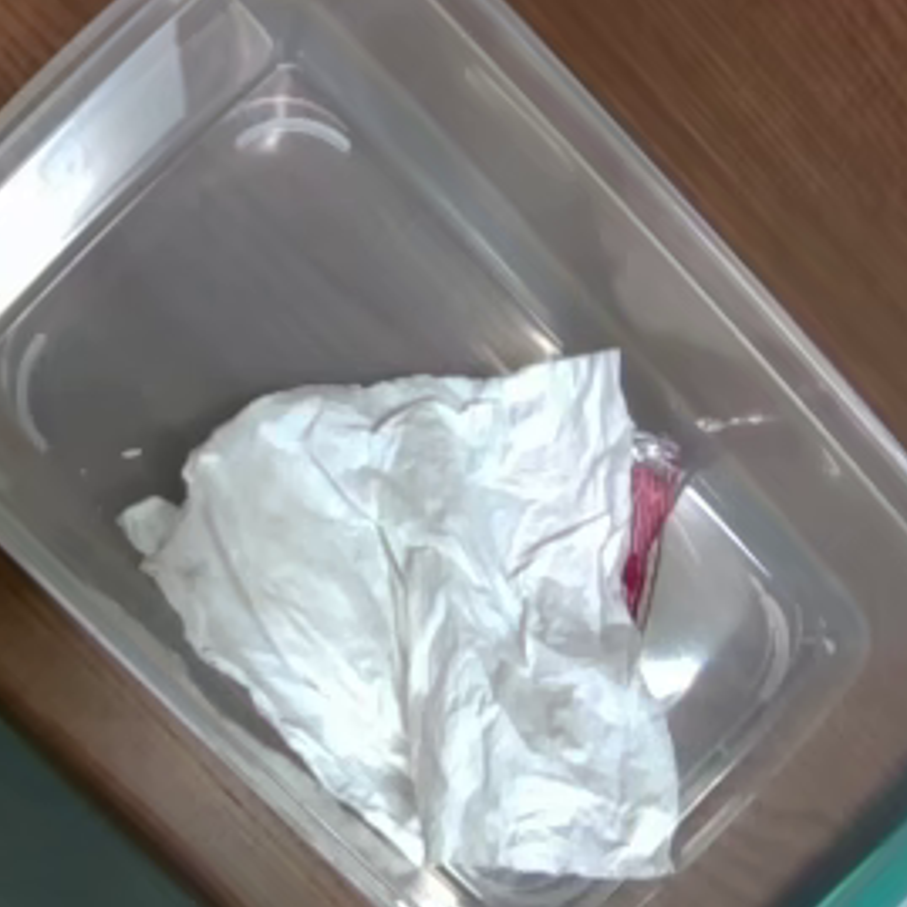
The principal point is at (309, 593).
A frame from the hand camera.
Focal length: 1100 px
xyz of the white tissue relative to the camera, in meters, axes x right, y up, z forward.
(0.027, 0.018, 0.337)
